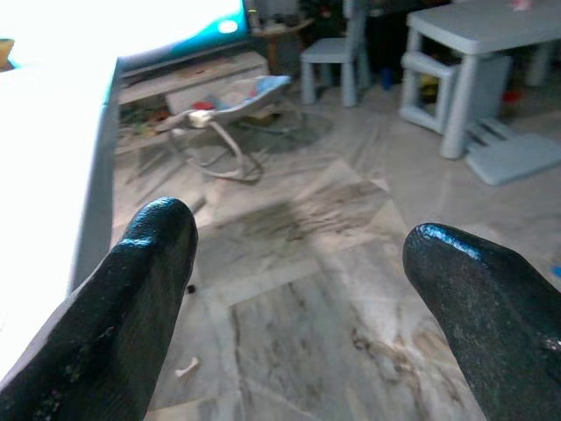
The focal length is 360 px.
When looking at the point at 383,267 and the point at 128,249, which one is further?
the point at 383,267

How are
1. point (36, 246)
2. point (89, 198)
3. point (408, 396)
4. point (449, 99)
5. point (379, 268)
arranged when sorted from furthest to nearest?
point (449, 99)
point (379, 268)
point (408, 396)
point (89, 198)
point (36, 246)

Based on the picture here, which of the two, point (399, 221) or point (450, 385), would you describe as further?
point (399, 221)

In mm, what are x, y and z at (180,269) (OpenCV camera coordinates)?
(-26, 14, 89)

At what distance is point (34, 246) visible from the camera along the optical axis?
281mm

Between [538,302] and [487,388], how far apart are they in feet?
0.07

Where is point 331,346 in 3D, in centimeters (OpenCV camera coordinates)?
(12.7, 34.9, 92.4)

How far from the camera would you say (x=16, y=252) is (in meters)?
0.28

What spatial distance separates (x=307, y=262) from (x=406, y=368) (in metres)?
0.42

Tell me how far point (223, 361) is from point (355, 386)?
0.34 meters

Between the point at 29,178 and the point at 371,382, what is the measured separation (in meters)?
0.81

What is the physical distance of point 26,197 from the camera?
34.1 cm

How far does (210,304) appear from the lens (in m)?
1.07

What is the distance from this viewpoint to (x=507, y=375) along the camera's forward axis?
0.07 m

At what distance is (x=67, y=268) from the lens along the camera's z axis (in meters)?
0.25

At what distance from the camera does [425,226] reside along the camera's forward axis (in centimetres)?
9.7

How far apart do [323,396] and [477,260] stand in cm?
87.9

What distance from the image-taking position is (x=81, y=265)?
0.27 m

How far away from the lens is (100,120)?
18.20 inches

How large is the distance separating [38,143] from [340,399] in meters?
0.79

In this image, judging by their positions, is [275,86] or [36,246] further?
[275,86]

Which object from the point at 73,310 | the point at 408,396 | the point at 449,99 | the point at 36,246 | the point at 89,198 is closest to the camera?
the point at 73,310

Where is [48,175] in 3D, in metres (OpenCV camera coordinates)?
(-0.244, -0.038, 0.369)
